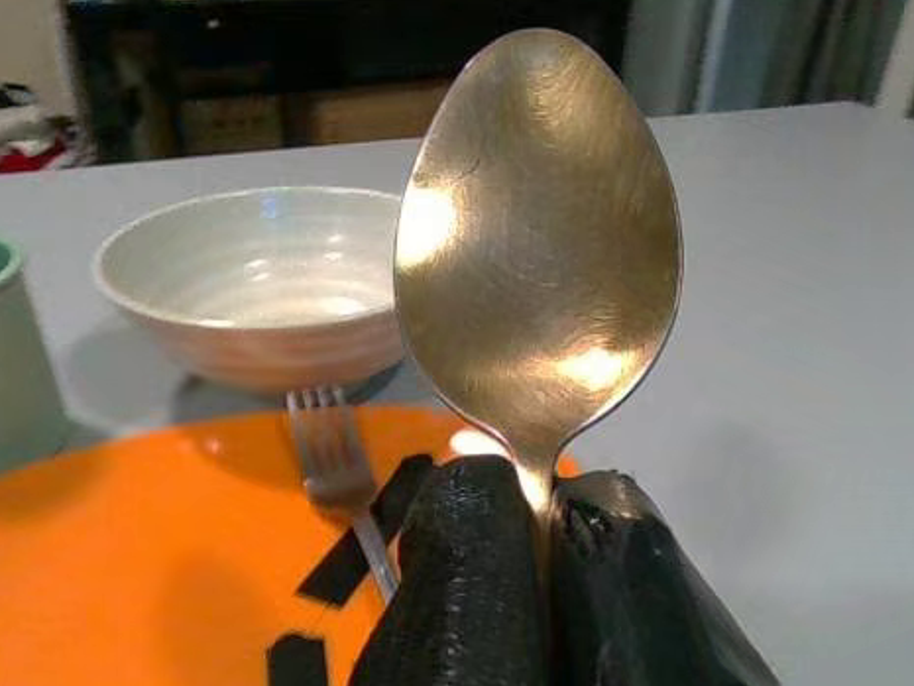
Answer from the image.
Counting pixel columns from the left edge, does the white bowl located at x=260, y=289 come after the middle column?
No.
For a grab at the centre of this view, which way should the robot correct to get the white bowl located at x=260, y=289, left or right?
Left.
